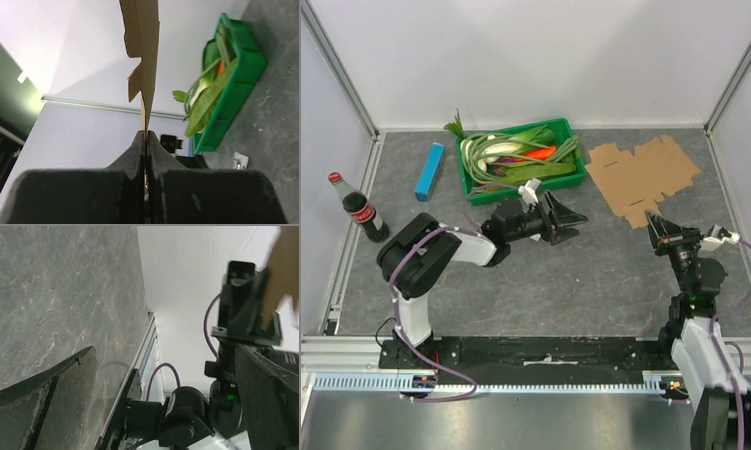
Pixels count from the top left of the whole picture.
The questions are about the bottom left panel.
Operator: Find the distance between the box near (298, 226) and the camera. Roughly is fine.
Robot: The camera is 17 cm from the box near (298, 226).
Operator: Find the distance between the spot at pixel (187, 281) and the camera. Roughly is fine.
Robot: The camera is 65 cm from the spot at pixel (187, 281).
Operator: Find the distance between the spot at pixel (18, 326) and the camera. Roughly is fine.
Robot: The camera is 24 cm from the spot at pixel (18, 326).
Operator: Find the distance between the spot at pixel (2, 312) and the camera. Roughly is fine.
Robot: The camera is 22 cm from the spot at pixel (2, 312).
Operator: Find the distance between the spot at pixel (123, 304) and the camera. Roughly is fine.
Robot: The camera is 49 cm from the spot at pixel (123, 304).
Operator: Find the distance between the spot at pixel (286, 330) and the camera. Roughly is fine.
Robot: The camera is 65 cm from the spot at pixel (286, 330).
